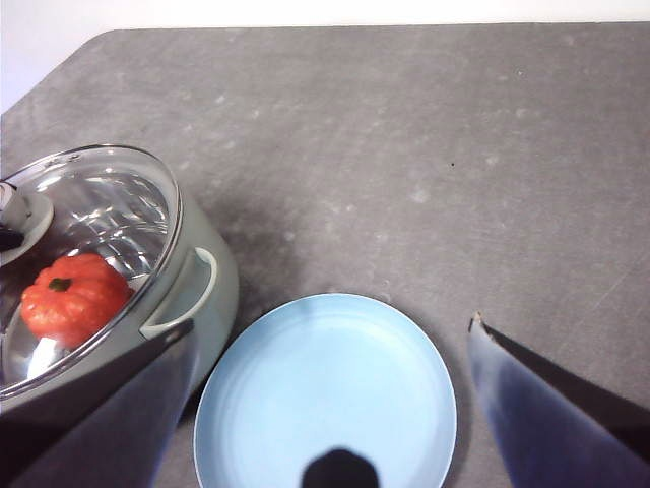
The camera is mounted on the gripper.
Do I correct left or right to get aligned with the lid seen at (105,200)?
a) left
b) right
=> a)
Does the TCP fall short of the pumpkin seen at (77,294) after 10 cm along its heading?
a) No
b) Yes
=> b)
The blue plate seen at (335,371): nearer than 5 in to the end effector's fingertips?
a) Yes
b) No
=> b)
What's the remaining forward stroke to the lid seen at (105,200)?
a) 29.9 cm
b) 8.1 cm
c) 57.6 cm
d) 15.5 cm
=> a)
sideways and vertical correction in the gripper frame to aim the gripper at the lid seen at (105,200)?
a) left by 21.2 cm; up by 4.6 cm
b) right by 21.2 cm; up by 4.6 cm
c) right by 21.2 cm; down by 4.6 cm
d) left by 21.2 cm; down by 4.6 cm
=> d)
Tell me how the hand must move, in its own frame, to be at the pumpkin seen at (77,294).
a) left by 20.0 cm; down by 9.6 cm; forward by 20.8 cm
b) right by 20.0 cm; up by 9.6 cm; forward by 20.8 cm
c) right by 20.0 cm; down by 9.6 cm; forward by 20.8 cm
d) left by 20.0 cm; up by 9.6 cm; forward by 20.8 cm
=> a)
